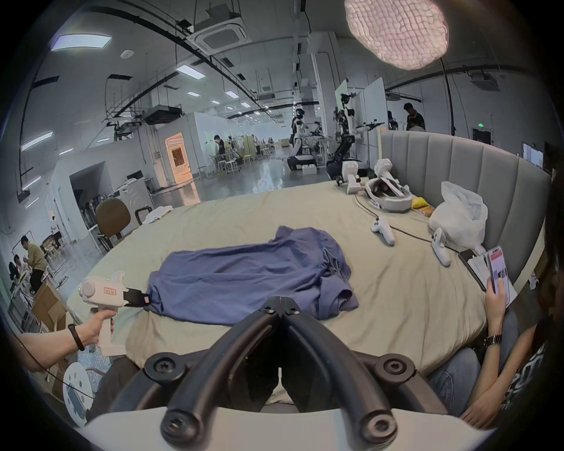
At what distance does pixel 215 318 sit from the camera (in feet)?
1.099

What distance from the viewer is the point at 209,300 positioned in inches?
15.14

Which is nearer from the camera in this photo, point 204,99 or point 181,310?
point 181,310

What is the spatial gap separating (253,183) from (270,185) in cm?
60.6

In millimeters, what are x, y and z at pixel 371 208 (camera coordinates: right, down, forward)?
(412, -81, 697)

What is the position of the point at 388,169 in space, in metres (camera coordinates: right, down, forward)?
(0.647, -0.343, 0.849)

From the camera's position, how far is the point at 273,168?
16.048 ft

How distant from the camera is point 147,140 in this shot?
197.71 inches

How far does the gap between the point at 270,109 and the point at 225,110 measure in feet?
6.706

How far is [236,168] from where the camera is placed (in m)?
5.798

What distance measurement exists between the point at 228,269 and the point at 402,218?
0.689 m

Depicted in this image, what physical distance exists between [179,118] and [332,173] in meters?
7.047

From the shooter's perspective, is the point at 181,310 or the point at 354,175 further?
the point at 354,175

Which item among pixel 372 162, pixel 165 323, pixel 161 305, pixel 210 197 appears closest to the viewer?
pixel 165 323

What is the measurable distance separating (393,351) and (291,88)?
8.430m

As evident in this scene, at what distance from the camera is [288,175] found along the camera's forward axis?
378.9 cm

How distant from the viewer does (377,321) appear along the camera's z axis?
26.8 cm

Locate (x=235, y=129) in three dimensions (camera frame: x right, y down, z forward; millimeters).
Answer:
(-2051, -4268, 6414)

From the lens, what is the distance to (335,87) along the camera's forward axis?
422.7cm

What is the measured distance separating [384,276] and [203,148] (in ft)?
24.735

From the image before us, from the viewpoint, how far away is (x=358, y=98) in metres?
2.707

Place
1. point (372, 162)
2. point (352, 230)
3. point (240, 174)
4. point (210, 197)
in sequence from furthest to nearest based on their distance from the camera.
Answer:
point (240, 174) → point (210, 197) → point (372, 162) → point (352, 230)

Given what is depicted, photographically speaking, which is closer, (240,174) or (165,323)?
(165,323)
